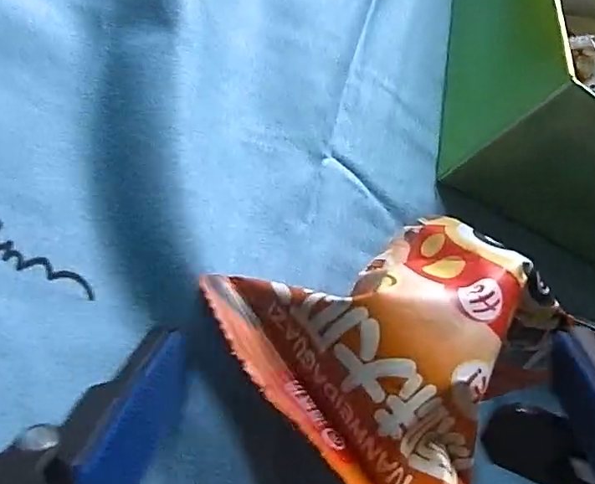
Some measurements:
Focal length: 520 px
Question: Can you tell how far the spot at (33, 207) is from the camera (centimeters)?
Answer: approximately 12.4 cm

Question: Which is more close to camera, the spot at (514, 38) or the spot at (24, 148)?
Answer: the spot at (24, 148)

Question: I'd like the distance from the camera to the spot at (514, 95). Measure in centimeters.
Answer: approximately 16.5 cm

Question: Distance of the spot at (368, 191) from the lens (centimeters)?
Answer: approximately 17.8 cm

